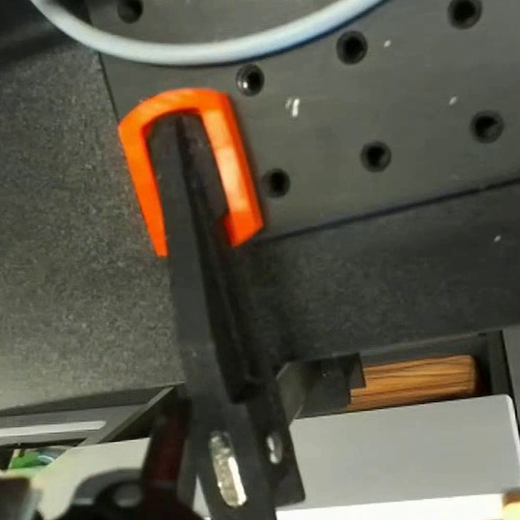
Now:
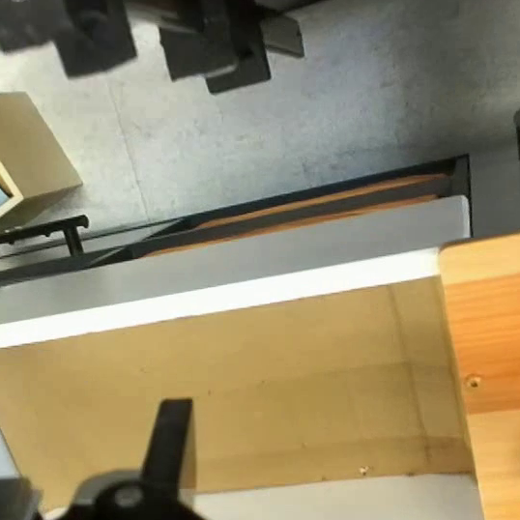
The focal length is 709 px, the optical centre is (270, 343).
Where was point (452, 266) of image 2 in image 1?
[516, 516]
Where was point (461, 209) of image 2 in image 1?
[509, 419]
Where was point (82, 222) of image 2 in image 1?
hidden
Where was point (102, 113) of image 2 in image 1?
hidden
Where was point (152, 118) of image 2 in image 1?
hidden
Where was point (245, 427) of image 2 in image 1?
out of view
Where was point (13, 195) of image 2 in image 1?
hidden
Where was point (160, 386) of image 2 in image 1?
out of view
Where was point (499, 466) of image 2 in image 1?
out of view
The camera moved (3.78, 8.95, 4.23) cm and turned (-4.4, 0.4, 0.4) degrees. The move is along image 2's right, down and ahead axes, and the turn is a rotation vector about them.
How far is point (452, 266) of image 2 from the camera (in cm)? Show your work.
Same point in image 1: (516, 516)
Lens distortion: small
Corrected for the turn = (516, 516) rotated by (4.4, -0.4, -0.4) degrees = (508, 457)
Parallax in y = 457 - 266 = 191 px
Pixels from centre = 457 - 343 = 114 px
Depth = (focal length × move down - pixels from centre × move ahead) / parallax = (709 × 8.95 - 114 × 4.23) / 191 = (6345.55 - 482.22) / 191 = 5863.33 / 191 = 30.7 cm
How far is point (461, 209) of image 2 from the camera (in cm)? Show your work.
Same point in image 1: (509, 419)
Lens distortion: small
Corrected for the turn = (509, 419) rotated by (4.4, -0.4, -0.4) degrees = (503, 363)
Parallax in y = 363 - 209 = 154 px
Pixels from centre = 363 - 343 = 20 px
Depth = (focal length × move down - pixels from centre × move ahead) / parallax = (709 × 8.95 - 20 × 4.23) / 154 = (6345.55 - 84.6) / 154 = 6260.95 / 154 = 40.7 cm
